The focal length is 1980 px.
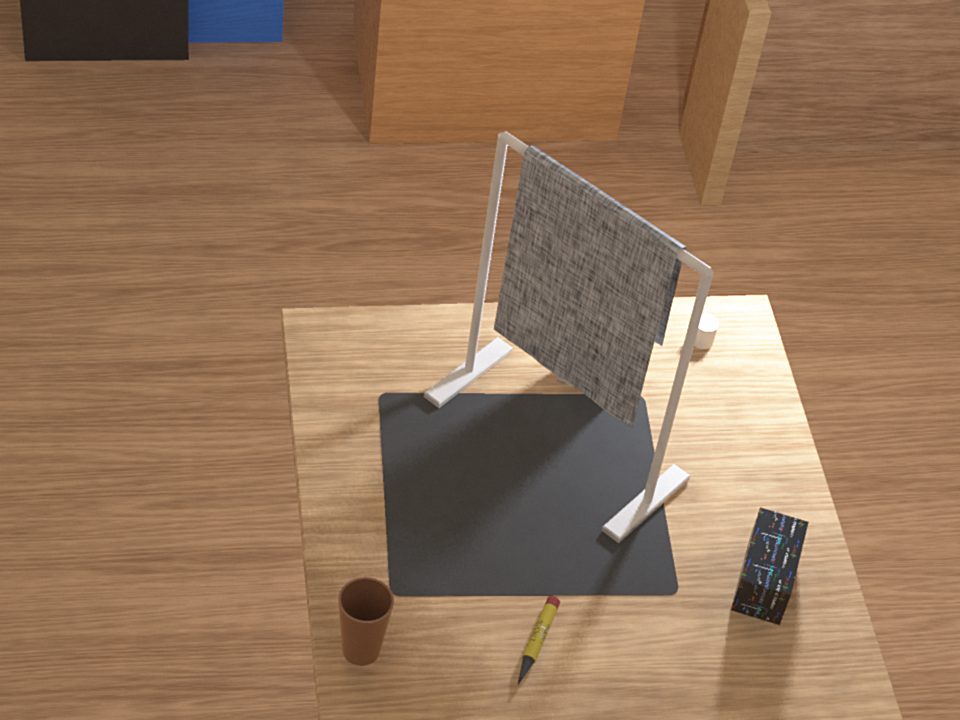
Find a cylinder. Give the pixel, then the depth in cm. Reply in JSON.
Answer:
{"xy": [706, 332], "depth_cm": 293.1}

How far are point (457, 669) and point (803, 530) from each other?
0.507m

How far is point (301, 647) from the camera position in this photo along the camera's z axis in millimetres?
3574

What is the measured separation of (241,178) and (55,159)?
1.349ft

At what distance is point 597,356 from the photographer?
262.1cm

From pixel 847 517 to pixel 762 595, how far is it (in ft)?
4.465

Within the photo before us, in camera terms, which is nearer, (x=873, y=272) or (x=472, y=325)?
(x=472, y=325)

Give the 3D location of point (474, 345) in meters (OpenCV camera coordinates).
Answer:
(-0.008, -0.021, 2.818)

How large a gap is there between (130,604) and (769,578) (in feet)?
4.722

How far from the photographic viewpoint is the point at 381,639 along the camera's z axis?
248.8 cm

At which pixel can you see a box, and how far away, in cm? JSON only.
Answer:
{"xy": [770, 566], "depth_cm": 260.5}

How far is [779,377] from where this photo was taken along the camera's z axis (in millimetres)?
2935

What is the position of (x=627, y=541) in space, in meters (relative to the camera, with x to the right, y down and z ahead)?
(0.201, 0.248, 2.697)

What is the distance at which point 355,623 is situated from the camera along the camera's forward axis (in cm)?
243.7

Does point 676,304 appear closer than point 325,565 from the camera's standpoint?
No

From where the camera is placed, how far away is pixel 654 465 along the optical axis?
2670mm

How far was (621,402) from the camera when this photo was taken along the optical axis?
103.63 inches

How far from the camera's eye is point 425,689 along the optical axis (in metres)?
2.506
